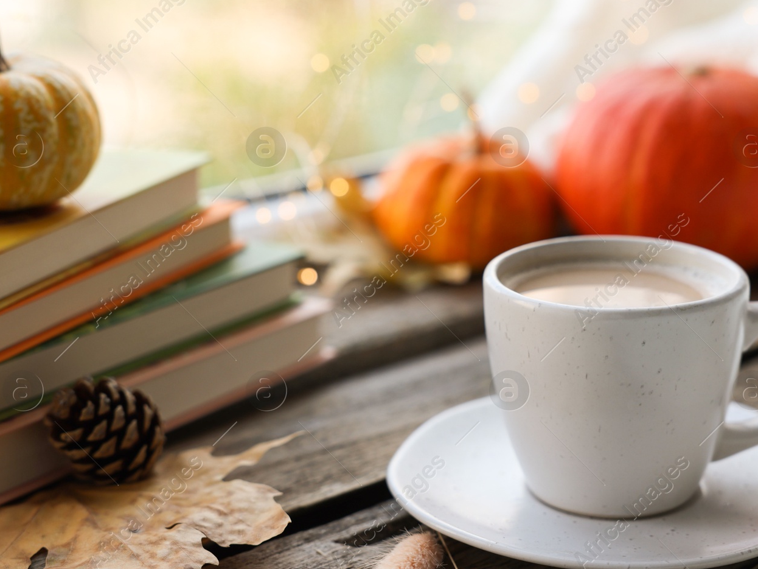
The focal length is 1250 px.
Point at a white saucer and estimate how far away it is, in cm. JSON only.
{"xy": [660, 543], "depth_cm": 39.9}
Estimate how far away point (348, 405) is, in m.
0.521
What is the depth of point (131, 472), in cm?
44.9
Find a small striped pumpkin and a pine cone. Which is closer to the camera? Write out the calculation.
Small striped pumpkin: at (462, 201), depth ≈ 65.3 cm
Pine cone: at (106, 431), depth ≈ 44.0 cm
Compare the depths: 44.0 < 65.3
Closer: pine cone
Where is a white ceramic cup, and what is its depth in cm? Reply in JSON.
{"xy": [631, 379], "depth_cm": 39.7}
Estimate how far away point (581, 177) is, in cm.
63.8
